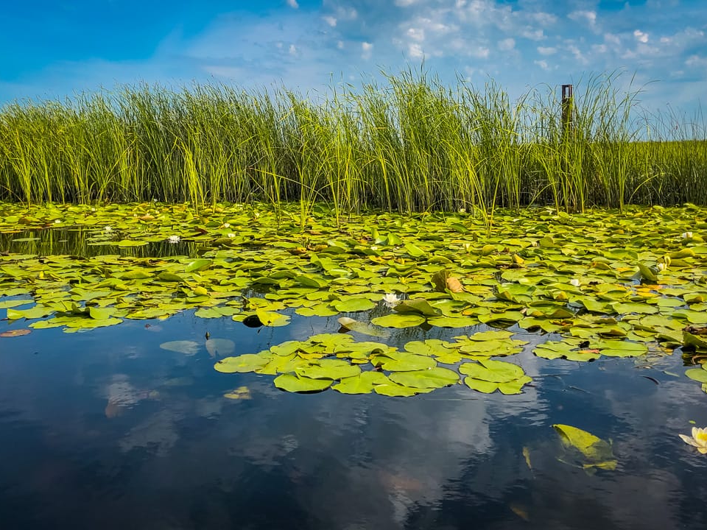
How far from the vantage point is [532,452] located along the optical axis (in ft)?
3.65

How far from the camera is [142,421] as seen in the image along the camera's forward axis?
1260 millimetres

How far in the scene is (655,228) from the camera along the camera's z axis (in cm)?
415

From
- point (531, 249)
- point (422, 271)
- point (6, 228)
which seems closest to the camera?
point (422, 271)

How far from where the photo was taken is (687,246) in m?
3.32

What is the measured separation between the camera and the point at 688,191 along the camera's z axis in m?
6.01

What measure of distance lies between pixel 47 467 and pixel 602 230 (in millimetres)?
3940

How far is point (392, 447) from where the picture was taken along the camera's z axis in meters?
1.14

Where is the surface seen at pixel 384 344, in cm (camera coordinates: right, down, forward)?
(10, 25, 172)

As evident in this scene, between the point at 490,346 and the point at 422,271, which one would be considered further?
the point at 422,271

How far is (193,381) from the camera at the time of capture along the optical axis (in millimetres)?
1475

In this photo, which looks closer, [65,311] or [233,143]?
[65,311]

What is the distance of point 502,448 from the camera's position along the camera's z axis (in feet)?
3.69

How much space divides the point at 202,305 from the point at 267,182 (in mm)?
4582

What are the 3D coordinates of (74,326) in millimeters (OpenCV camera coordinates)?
(-1003, 221, 1967)

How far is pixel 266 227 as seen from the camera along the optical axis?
14.7 feet

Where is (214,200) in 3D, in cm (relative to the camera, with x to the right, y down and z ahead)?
(-140, -65, 551)

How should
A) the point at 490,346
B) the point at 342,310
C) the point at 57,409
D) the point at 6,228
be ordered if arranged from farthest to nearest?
1. the point at 6,228
2. the point at 342,310
3. the point at 490,346
4. the point at 57,409

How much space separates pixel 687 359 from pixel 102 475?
156 centimetres

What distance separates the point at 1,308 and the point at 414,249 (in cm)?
198

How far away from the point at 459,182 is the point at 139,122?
4.35 metres

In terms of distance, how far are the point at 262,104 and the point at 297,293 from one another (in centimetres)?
478
